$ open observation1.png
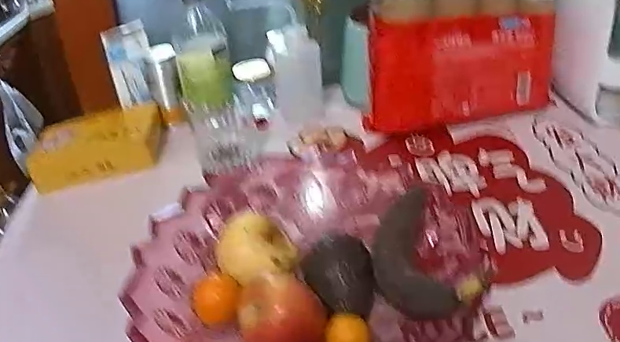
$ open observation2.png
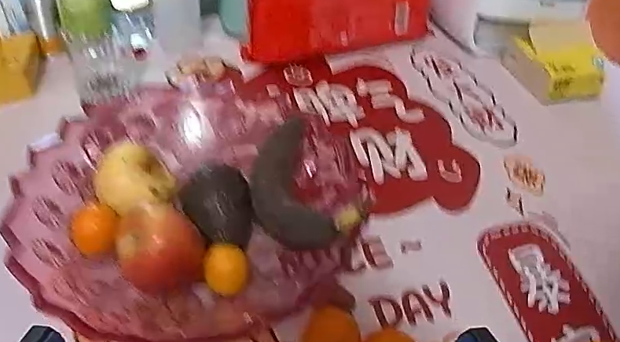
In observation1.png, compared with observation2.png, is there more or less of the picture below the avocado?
Less
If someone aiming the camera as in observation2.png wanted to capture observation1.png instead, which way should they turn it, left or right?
Left
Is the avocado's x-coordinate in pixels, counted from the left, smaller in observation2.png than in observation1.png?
Yes
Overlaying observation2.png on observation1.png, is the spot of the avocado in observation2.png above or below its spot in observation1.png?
Above
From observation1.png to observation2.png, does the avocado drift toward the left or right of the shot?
Left
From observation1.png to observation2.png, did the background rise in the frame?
Yes
